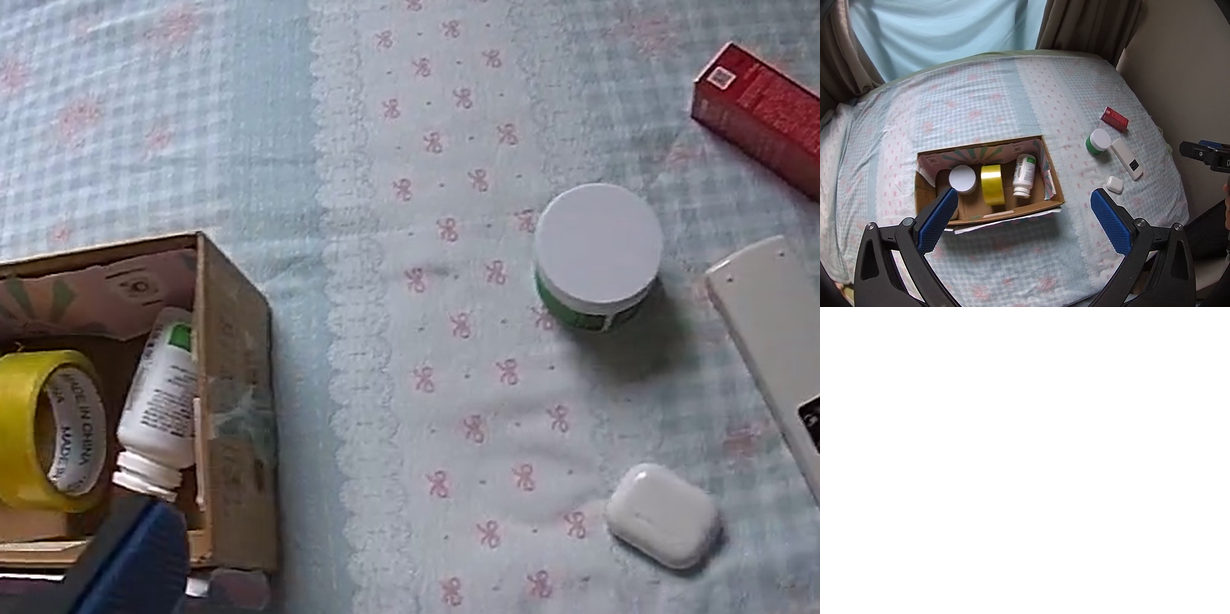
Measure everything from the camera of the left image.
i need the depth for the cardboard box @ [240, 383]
approx. 39.7 centimetres
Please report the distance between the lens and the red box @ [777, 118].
approx. 44.8 centimetres
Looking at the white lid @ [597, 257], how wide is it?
approx. 6.8 centimetres
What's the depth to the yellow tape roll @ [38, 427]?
approx. 38.2 centimetres
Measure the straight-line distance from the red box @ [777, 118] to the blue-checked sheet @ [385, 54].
approx. 27.2 centimetres
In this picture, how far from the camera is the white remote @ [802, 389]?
approx. 41.4 centimetres
